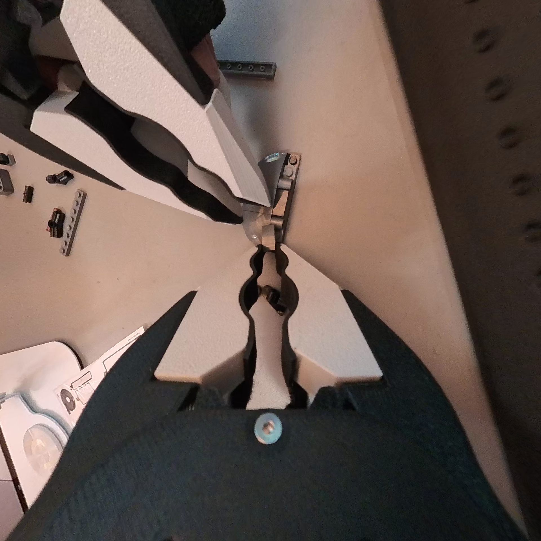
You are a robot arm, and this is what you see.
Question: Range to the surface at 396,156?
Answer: I'd estimate 13.2 cm.

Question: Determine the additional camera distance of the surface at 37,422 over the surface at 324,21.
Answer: The surface at 37,422 is farther by 11.5 cm.

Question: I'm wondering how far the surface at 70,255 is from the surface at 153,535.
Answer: Roughly 25.4 cm in a straight line.

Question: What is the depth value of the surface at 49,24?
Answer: Approximately 7.6 cm.

